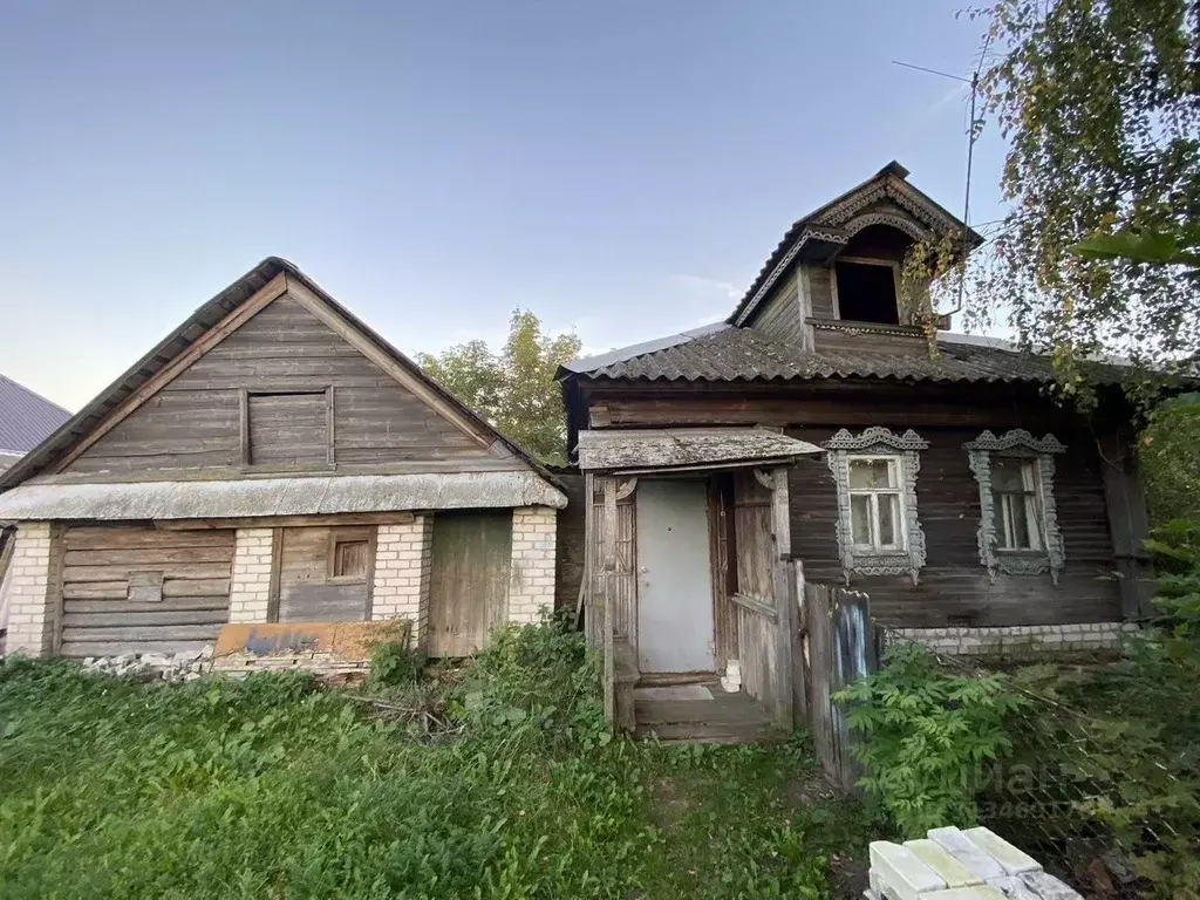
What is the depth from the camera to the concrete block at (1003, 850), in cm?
196.7
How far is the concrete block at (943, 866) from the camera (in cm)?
191.3
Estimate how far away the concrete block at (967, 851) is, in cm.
198.1
